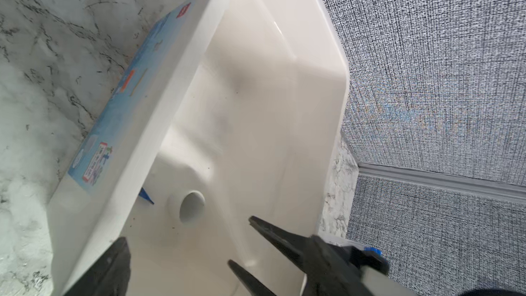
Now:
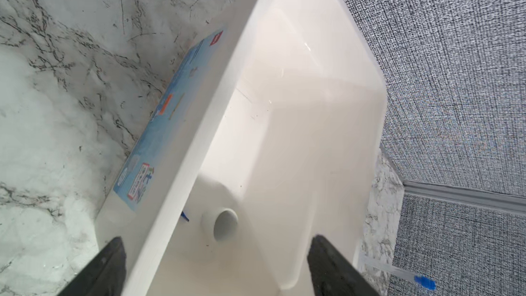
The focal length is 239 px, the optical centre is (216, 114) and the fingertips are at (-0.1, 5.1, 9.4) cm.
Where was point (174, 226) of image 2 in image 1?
[131, 207]
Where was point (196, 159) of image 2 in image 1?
[157, 136]
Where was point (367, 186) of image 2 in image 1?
[327, 167]
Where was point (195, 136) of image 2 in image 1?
[155, 109]
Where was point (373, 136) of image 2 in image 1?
[335, 119]
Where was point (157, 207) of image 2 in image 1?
[111, 187]
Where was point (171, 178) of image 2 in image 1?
[127, 156]
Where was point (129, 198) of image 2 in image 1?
[84, 180]
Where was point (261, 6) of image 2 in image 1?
out of view
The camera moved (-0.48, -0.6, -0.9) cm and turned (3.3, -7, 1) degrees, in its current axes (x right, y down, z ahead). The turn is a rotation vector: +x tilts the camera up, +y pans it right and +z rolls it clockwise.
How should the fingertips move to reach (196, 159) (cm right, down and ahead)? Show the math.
Same point in image 1: (157, 136)
Lens distortion: small
Without the rotation = (157, 136) rotated by (-3.3, 7, -1) degrees = (187, 150)
Disparity in x = 187 − 196 = -9 px, too small to triangulate
Depth by eye ≈ 13.7 cm
Right of the camera ≈ -1.1 cm
Down from the camera ≈ 2.4 cm
From the fingertips = (right, down, depth) − fingertips = (-1.1, 2.4, 13.7) − (-0.1, 5.1, 9.4) = (-1.0, -2.7, 4.3) cm
Would the fingertips close on that exact spot? no
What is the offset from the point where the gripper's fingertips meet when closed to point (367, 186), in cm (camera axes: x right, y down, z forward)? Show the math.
Same point in image 1: (327, 167)
Lens distortion: small
Without the rotation = (327, 167) rotated by (-3.3, 7, -1) degrees = (368, 184)
Disparity in y = 184 − 186 = -2 px, too small to triangulate
Depth by eye ≈ 26.7 cm
Right of the camera ≈ 16.8 cm
Down from the camera ≈ 7.5 cm
From the fingertips = (right, down, depth) − fingertips = (16.8, 7.5, 26.7) − (-0.1, 5.1, 9.4) = (16.9, 2.4, 17.3) cm
Would the fingertips close on that exact spot? no
